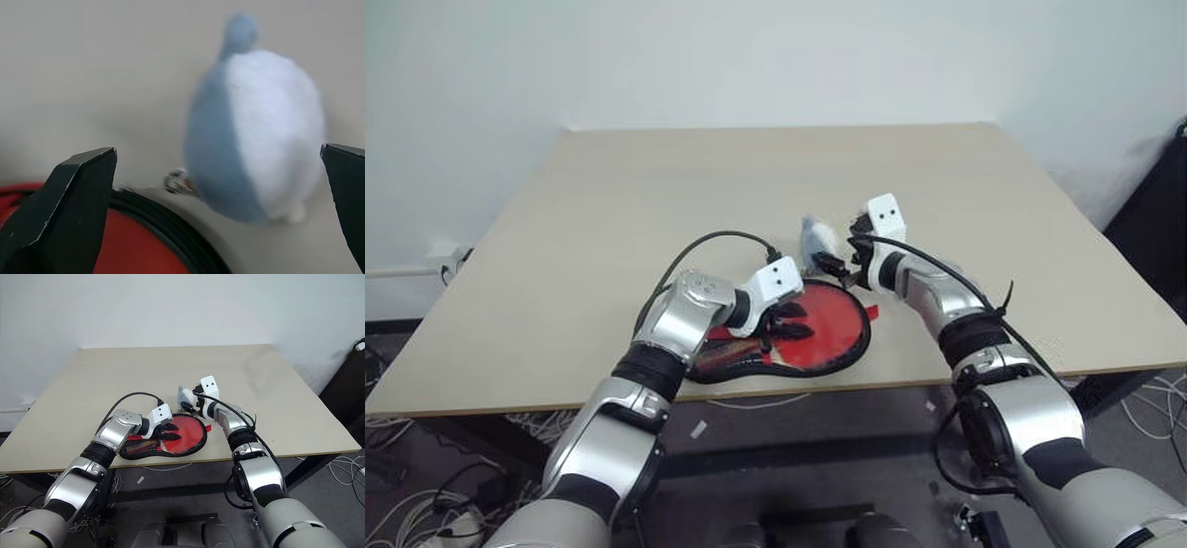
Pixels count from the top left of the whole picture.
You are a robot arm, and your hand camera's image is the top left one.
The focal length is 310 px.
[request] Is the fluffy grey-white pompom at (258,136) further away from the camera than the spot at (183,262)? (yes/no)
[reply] no
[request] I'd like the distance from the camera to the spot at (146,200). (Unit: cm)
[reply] Roughly 16.7cm from the viewpoint.
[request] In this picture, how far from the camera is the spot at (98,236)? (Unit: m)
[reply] Around 0.085m.
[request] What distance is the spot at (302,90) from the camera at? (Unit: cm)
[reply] 13.1cm.
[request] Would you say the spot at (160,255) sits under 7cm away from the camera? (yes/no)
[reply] no
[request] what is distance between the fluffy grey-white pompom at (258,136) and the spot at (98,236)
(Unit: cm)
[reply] approx 6.4cm
